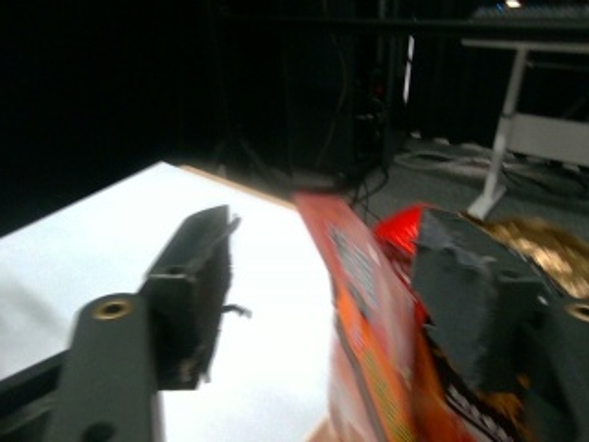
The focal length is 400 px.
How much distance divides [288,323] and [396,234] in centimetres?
23.0

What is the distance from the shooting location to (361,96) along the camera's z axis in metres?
1.83

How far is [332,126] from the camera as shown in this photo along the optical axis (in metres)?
1.70

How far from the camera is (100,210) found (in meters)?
0.66

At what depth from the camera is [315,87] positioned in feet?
5.17

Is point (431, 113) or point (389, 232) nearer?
point (389, 232)

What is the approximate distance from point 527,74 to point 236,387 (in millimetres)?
1826

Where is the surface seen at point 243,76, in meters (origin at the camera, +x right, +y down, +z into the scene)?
(-0.206, -0.588, 1.618)

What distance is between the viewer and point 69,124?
1.24m

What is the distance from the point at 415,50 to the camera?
6.827ft

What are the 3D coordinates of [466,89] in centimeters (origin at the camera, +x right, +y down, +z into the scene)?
(87.7, -67.2, 205.7)

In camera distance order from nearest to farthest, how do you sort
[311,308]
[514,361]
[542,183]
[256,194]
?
1. [514,361]
2. [311,308]
3. [256,194]
4. [542,183]

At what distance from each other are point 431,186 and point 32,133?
1.62m

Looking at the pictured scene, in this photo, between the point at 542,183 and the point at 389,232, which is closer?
the point at 389,232

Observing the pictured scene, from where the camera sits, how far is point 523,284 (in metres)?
0.07

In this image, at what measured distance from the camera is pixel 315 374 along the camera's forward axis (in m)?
0.38

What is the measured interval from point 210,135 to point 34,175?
0.79 metres
